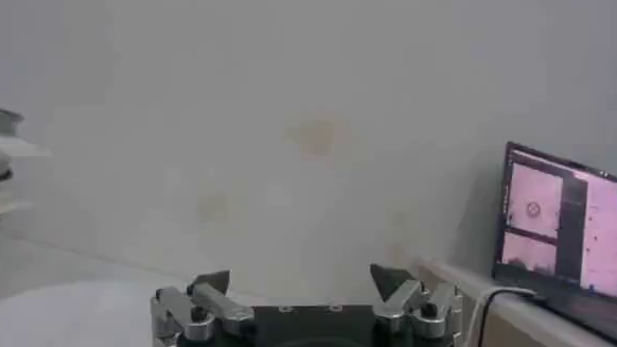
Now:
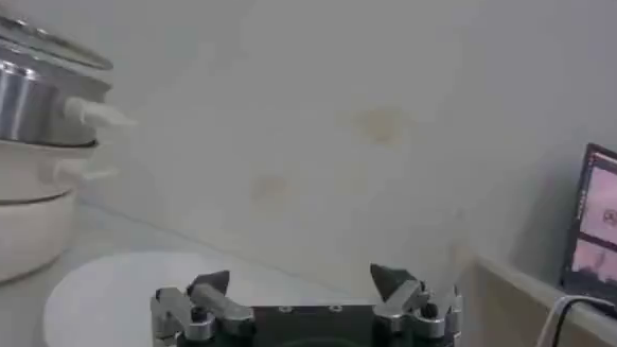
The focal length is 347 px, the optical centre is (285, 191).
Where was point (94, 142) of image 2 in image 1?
[7, 175]
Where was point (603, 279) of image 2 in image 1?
[530, 268]
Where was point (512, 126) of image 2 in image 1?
[439, 130]
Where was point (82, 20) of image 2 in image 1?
[2, 49]
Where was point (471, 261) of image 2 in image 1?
[412, 263]
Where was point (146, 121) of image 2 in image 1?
[78, 148]
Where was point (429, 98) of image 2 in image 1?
[359, 108]
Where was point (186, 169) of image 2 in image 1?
[123, 193]
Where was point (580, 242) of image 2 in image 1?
[507, 235]
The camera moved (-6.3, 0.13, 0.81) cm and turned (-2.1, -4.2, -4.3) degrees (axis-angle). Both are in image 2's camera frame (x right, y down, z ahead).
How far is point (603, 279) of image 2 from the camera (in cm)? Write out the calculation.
In image 1: (530, 268)
Lens distortion: small
Corrected for the turn = (530, 268) rotated by (2.1, 4.2, 4.3) degrees = (561, 279)
Disparity in x = 561 - 603 = -42 px
Pixels from centre = 561 - 285 = 276 px
Depth = (focal length * move right - pixels from centre * move ahead) / disparity = (347 * (-6.3) - 276 * 0.81) / (-42) = (-2186.1 - 223.56) / (-42) = -2409.66 / (-42) = 57.4 cm
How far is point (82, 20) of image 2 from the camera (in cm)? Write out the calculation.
In image 1: (2, 49)
Lens distortion: small
Corrected for the turn = (2, 49) rotated by (2.1, 4.2, 4.3) degrees = (49, 23)
Disparity in x = 49 - 82 = -33 px
Pixels from centre = 49 - 285 = -236 px
Depth = (focal length * move right - pixels from centre * move ahead) / disparity = (347 * (-6.3) - (-236) * 0.81) / (-33) = (-2186.1 - (-191.16)) / (-33) = -1994.94 / (-33) = 60.5 cm
